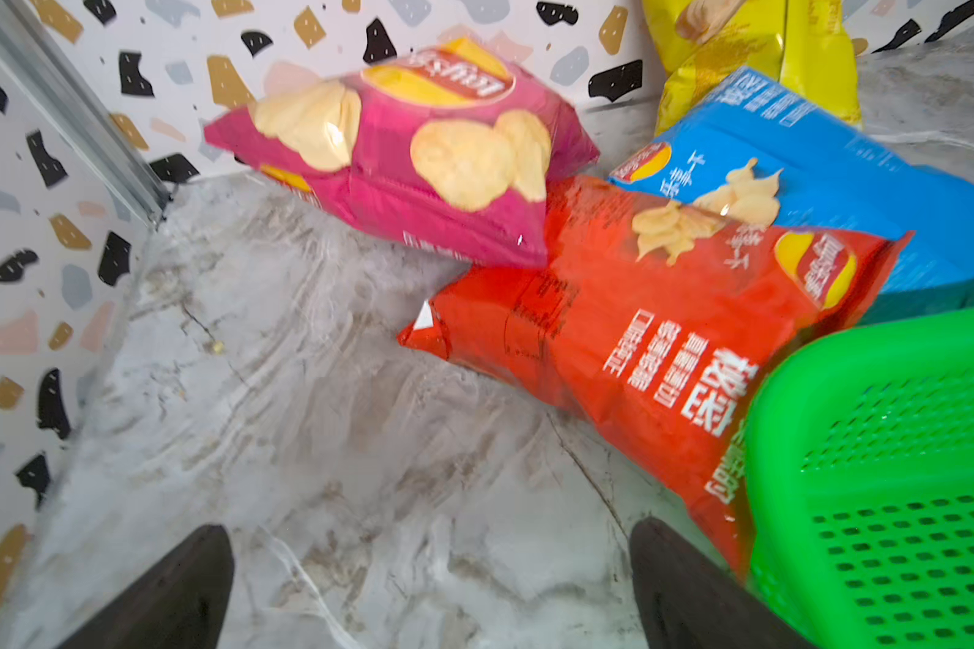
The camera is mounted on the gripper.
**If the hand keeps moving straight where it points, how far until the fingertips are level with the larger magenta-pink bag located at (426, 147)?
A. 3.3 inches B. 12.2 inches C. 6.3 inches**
C.

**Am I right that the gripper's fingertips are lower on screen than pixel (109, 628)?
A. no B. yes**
A.

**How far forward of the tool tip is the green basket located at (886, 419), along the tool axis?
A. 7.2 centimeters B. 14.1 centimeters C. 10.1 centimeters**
A.

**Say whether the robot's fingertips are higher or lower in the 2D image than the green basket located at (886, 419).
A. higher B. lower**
B.

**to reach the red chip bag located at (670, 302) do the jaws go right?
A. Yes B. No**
A.

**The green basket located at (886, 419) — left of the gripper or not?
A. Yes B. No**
B.

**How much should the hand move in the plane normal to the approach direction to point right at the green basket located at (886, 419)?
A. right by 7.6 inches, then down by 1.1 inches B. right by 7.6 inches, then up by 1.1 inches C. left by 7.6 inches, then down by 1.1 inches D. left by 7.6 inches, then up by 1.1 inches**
A.

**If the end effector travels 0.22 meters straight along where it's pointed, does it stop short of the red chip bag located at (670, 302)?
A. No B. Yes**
A.

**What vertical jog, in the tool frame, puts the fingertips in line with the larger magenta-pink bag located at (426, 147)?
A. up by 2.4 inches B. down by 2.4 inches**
A.

